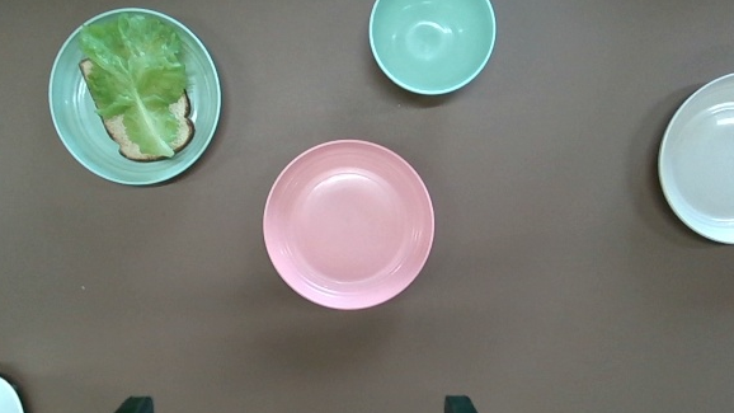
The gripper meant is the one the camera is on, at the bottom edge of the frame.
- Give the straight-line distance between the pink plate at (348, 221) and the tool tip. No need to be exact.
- about 17 inches
